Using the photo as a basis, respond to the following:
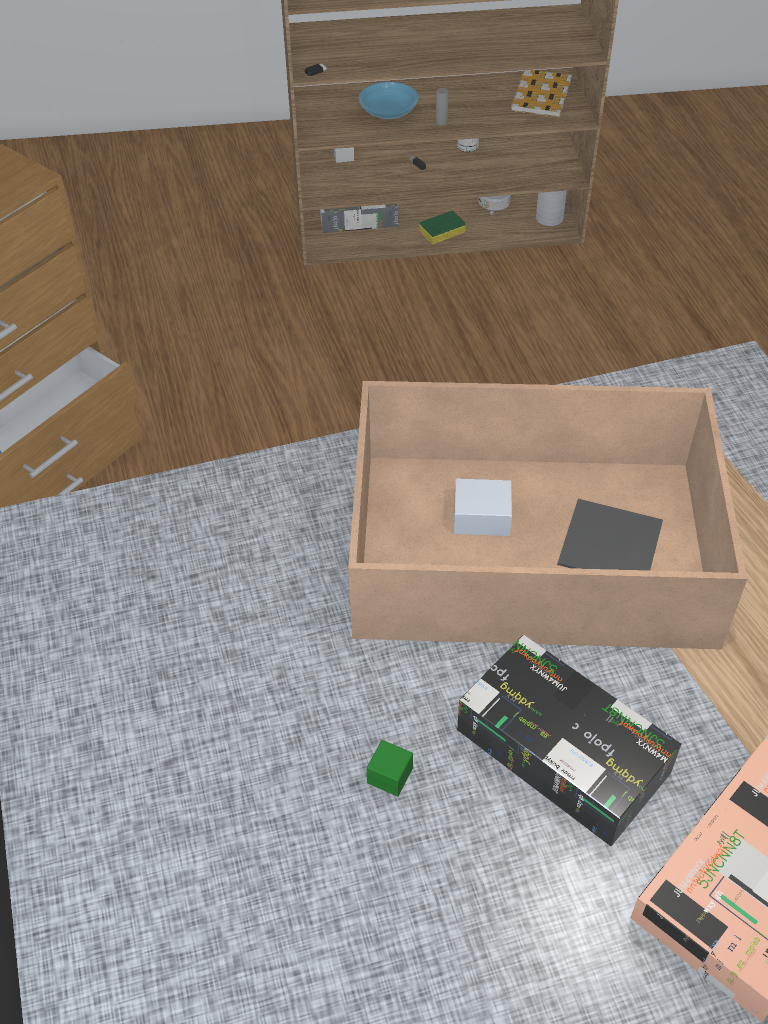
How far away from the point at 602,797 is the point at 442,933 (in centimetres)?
18.4

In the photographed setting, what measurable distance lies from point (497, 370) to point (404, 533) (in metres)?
1.496

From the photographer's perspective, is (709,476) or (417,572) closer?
(417,572)

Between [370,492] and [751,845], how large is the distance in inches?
22.13

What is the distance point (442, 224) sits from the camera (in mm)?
3063

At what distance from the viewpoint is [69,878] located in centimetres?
108.2

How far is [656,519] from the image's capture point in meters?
1.336

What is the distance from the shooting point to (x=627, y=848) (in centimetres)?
109.5

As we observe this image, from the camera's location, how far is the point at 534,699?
3.706 ft

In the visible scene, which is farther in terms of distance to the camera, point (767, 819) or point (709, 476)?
point (709, 476)

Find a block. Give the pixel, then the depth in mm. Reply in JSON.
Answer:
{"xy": [389, 768], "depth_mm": 1113}

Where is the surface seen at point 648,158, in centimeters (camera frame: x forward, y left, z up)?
(330.7, -72.9, 97.4)

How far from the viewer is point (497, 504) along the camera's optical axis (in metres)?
1.311

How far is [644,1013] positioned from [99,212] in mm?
2668

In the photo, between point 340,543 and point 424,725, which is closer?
point 424,725

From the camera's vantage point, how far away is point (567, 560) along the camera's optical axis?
130.0 cm

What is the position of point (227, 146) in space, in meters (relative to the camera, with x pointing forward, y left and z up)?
(3.365, 0.439, 1.025)

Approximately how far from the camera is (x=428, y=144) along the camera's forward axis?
10.038ft
